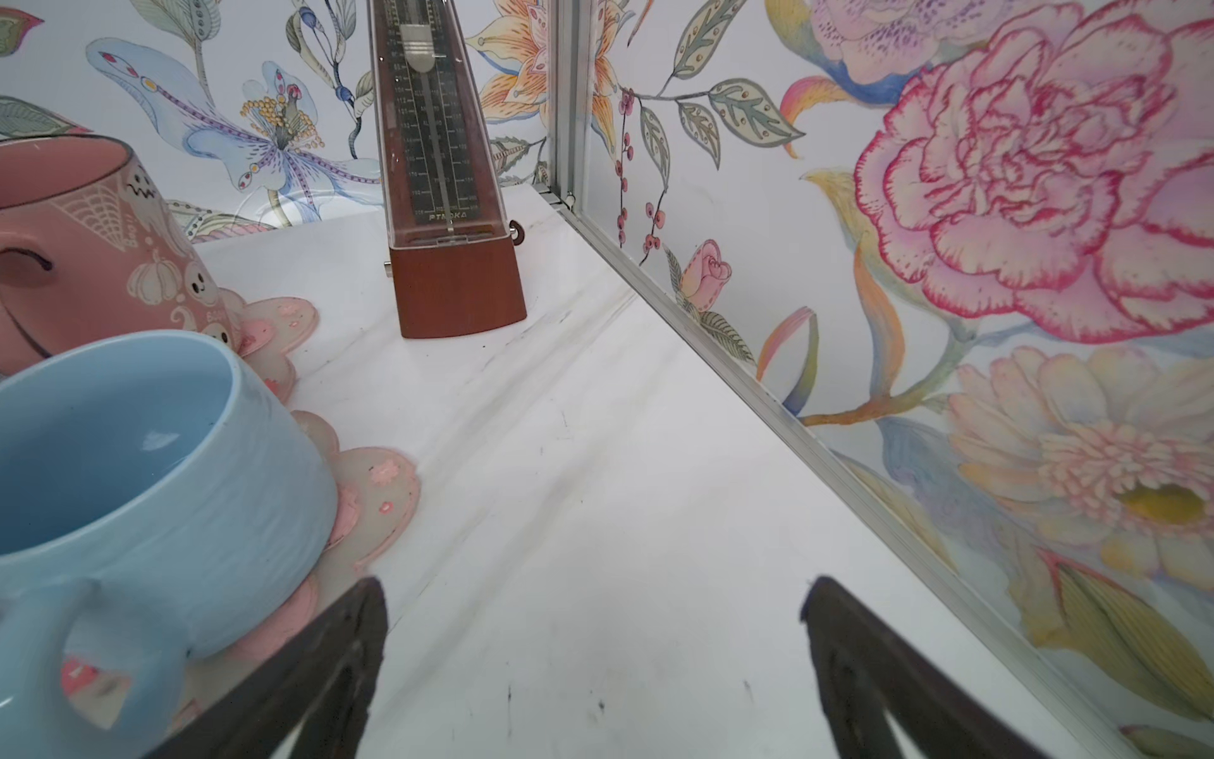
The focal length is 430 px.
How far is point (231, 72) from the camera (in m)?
0.366
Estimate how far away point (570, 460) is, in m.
0.250
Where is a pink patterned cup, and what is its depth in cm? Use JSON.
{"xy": [127, 260], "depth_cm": 20.8}
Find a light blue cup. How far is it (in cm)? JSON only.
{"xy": [260, 506], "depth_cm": 16.2}
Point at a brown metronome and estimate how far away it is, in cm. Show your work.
Position in the image: (453, 197)
Endpoints: (382, 172), (491, 157)
Apparent size = √((491 - 382)² + (172 - 157)²) = 110 px
Real size ≈ 6.6 cm
Depth = focal length × real size / apparent size = 430 × 6.6 / 110 = 25.8 cm
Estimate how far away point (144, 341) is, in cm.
17.3
